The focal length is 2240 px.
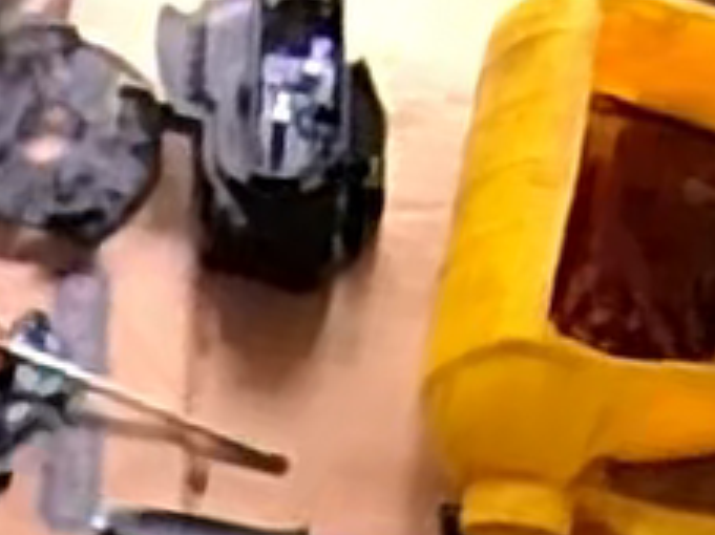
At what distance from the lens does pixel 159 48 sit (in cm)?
91.8

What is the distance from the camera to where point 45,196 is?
3.002 ft

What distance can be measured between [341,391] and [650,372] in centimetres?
13.9

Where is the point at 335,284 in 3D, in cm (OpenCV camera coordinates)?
(-0.9, 0.7, 91.2)

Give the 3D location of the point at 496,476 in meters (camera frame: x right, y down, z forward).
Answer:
(0.049, 0.075, 0.799)

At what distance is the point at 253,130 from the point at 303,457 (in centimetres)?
13.0

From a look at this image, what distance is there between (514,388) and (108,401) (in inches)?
6.89

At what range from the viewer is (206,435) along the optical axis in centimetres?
86.6

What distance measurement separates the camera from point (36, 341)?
2.886 ft

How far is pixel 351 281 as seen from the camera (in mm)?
914

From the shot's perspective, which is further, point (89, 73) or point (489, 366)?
point (89, 73)

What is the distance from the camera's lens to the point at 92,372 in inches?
34.77

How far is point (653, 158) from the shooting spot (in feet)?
3.07

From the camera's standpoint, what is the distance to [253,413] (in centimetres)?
88.5

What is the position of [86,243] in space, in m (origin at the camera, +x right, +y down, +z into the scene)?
(-0.111, -0.010, 0.913)

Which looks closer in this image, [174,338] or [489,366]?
[489,366]

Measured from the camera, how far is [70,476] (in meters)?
0.86

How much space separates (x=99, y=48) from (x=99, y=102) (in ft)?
0.09

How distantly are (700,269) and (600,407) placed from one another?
132 millimetres
